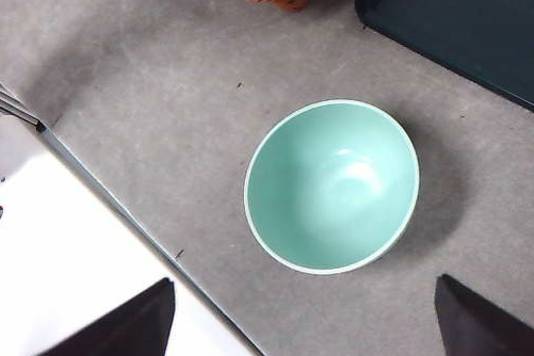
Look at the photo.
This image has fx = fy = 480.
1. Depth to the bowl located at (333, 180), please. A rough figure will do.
Close to 37 cm.
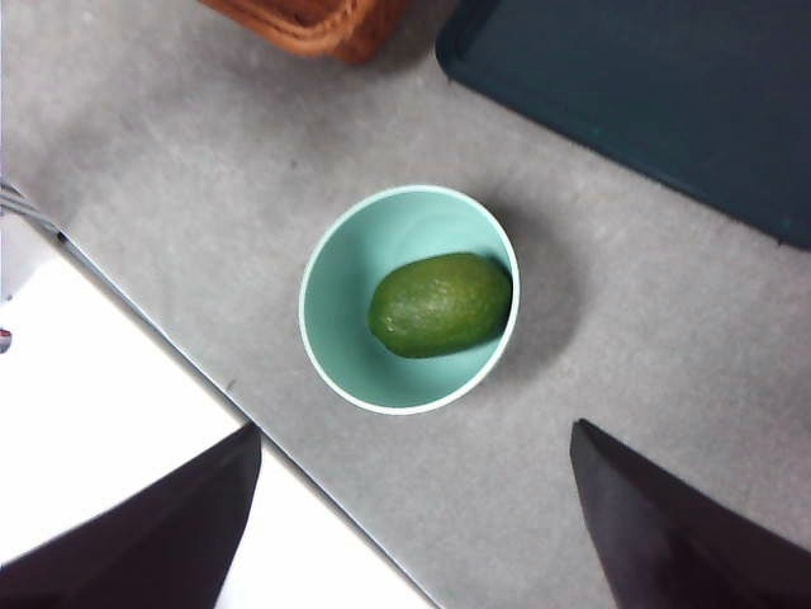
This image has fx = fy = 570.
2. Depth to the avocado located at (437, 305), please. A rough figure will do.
Close to 29 cm.
